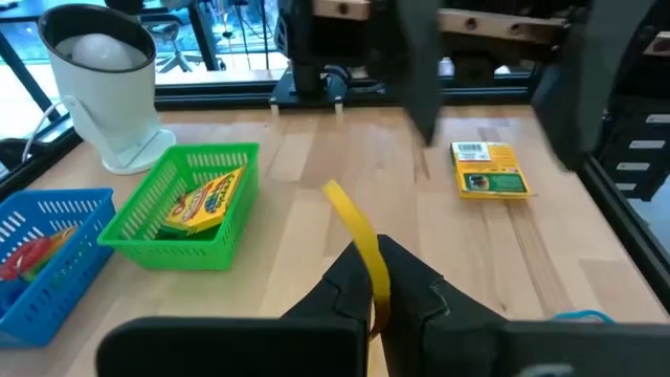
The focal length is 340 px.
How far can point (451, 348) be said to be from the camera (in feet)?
0.160

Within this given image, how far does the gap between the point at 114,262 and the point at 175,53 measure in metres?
2.814

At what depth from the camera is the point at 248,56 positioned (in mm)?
2566

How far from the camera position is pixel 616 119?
0.515 m

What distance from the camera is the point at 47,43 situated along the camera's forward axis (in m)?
0.347

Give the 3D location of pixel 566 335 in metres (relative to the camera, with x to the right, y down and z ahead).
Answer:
(0.024, 0.015, 0.035)

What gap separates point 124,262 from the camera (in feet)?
1.142

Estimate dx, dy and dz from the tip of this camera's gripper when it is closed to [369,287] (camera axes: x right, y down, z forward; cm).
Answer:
(-0.3, 0.1, -3.7)

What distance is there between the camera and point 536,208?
0.359m

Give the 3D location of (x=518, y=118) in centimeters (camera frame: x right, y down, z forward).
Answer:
(26.9, -10.9, 50.1)

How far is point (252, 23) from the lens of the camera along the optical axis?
2.460 meters

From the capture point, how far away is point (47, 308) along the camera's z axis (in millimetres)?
279

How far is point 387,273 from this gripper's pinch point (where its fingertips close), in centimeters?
2.9

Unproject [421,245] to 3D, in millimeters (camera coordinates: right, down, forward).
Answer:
(82, 53, 334)

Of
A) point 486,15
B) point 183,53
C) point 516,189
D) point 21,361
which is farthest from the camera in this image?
point 183,53

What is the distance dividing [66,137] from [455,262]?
59.1 centimetres

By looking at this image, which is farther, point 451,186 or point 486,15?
point 451,186

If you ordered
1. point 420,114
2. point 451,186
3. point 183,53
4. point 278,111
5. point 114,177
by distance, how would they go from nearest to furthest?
point 420,114 < point 451,186 < point 114,177 < point 278,111 < point 183,53

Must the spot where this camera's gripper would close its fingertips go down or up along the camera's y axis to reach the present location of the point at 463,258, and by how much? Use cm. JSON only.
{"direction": "down", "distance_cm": 4.4}

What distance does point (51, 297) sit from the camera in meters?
0.283

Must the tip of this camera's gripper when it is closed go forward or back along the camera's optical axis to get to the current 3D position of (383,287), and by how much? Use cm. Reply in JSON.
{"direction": "back", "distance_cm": 3.0}

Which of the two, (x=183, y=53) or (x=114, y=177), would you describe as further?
(x=183, y=53)

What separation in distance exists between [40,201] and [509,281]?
48.0 centimetres

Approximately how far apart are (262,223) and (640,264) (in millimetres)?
364

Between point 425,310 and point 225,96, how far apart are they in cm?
60.9

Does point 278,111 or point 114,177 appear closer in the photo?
point 114,177

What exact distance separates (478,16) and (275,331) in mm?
164
